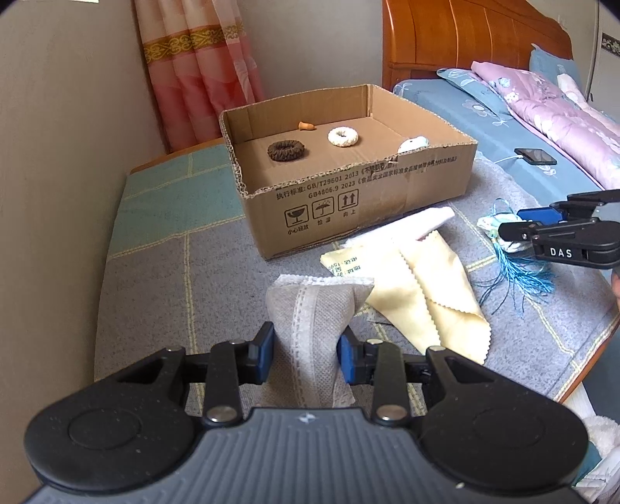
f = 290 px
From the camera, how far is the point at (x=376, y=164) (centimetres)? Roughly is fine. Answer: 23 centimetres
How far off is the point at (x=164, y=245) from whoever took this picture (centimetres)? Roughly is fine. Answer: 30 centimetres
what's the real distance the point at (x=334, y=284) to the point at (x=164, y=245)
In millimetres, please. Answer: 230 millimetres
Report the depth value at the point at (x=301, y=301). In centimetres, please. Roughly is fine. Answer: 14 centimetres
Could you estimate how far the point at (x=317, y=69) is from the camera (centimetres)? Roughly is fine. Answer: 108 centimetres
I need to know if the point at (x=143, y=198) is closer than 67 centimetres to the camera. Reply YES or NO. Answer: YES
